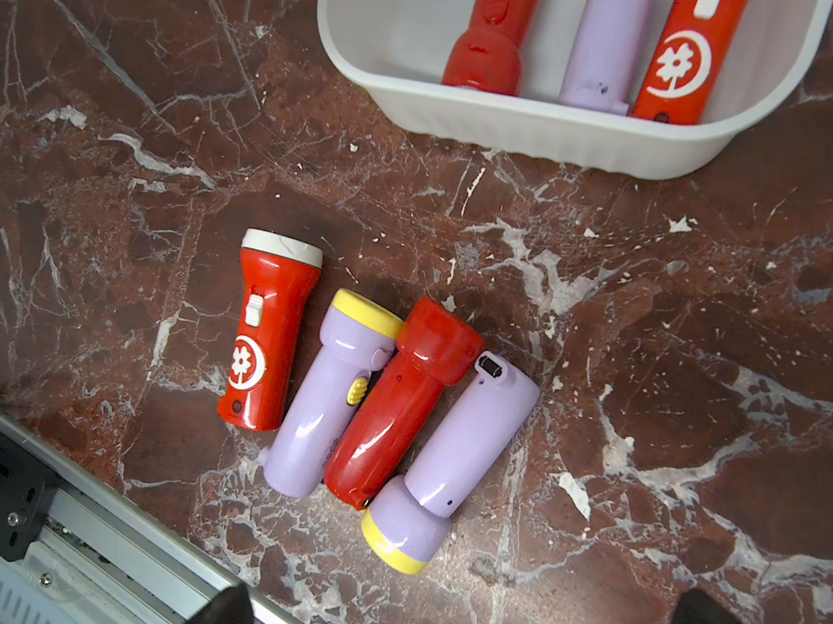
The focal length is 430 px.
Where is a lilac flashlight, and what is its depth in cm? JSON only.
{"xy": [406, 520], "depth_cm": 22.7}
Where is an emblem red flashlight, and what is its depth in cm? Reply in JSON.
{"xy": [700, 13], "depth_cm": 21.6}
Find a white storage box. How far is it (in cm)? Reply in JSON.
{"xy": [390, 26], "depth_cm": 29.3}
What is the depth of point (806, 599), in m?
0.222
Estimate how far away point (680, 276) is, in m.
0.246
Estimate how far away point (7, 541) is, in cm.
32.9
